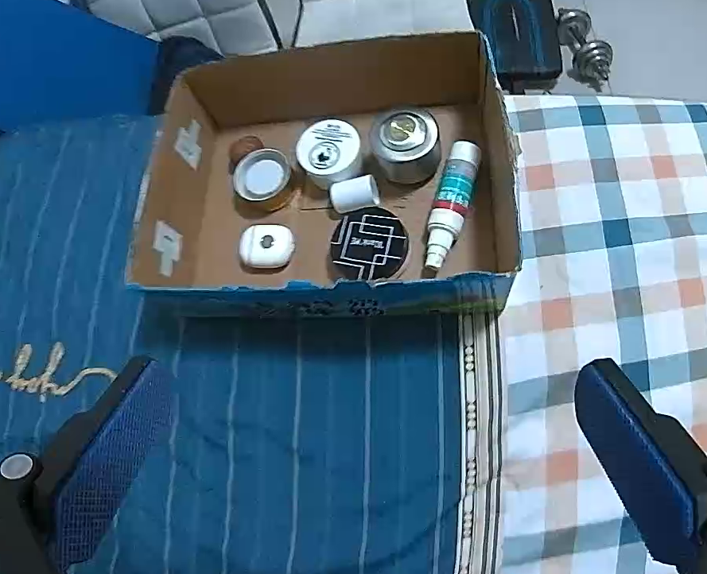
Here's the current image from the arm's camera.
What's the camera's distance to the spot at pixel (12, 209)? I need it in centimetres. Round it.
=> The scene depth at the spot at pixel (12, 209) is 57 centimetres.
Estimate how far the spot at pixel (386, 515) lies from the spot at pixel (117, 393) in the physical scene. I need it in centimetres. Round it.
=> distance from the spot at pixel (117, 393) to the spot at pixel (386, 515) is roughly 36 centimetres
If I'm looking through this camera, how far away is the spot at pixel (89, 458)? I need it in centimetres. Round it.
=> Relative to the camera, the spot at pixel (89, 458) sits at a depth of 8 centimetres.
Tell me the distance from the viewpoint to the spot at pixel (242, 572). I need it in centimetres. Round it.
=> The range from the camera to the spot at pixel (242, 572) is 40 centimetres.
